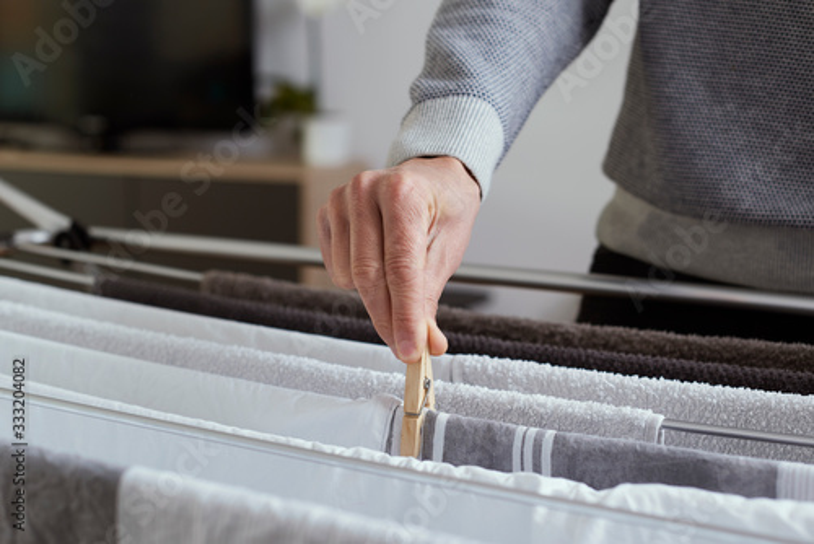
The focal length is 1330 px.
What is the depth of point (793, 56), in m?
0.98
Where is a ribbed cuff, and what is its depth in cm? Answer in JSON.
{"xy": [453, 136], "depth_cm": 87.9}
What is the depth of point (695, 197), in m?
1.04
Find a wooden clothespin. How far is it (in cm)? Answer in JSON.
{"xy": [417, 403], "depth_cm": 72.3}
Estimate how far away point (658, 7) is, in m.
1.03
